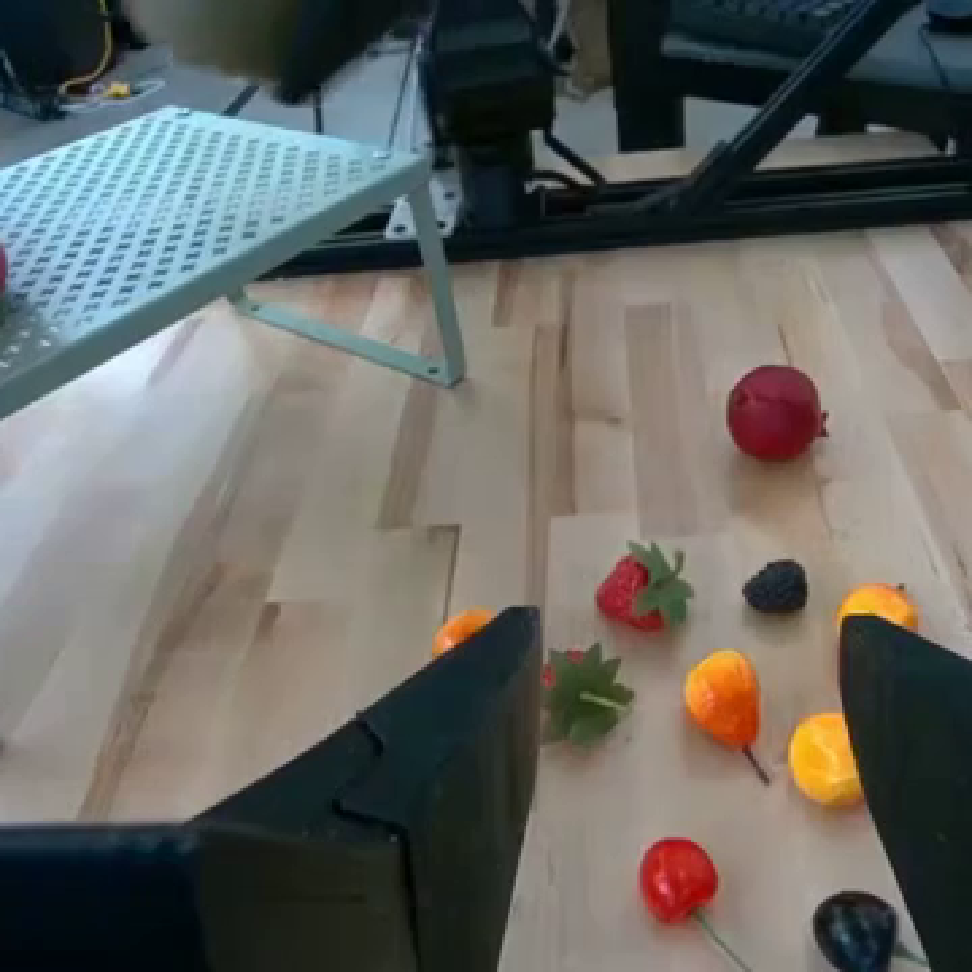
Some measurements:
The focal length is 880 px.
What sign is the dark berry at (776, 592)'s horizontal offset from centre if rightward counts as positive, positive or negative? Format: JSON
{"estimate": "positive"}
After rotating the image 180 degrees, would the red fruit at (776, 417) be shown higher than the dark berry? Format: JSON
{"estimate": "no"}
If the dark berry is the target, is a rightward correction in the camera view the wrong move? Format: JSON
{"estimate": "no"}
